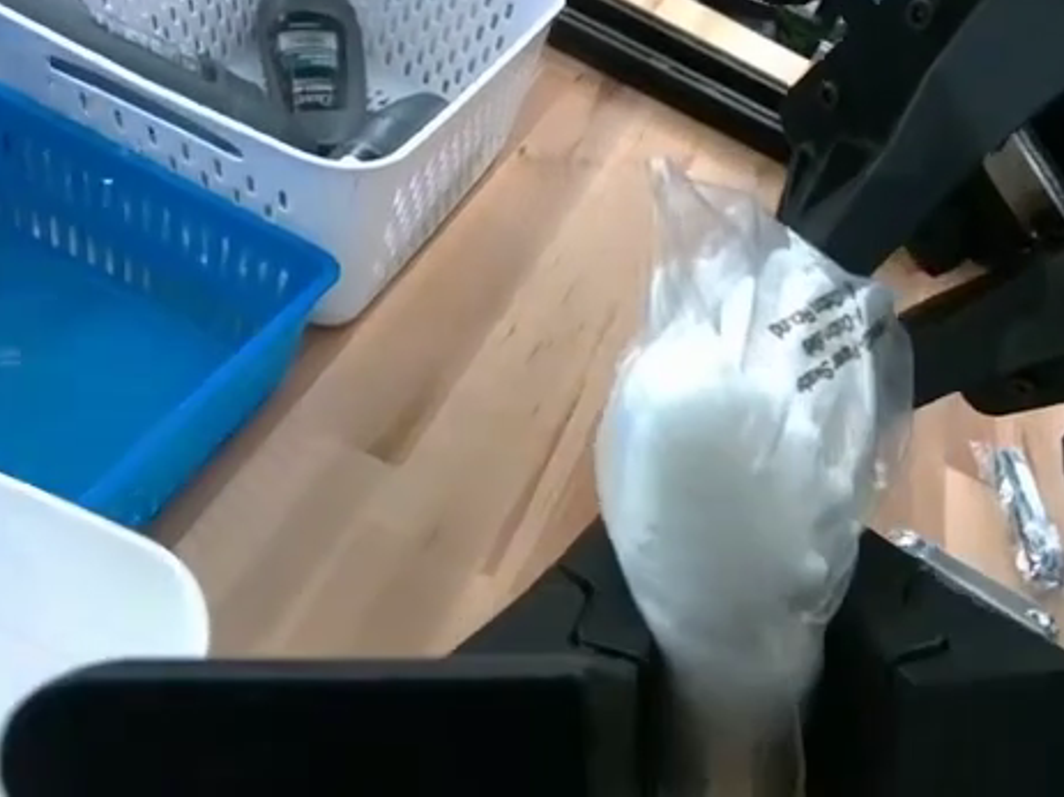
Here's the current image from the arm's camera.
**Question:** how long is the bag
A rough figure will do.
**Answer:** 0.05m.

**Question:** How far away from the viewer does the bag sit? A rough figure will do.
**Answer:** 0.07m.

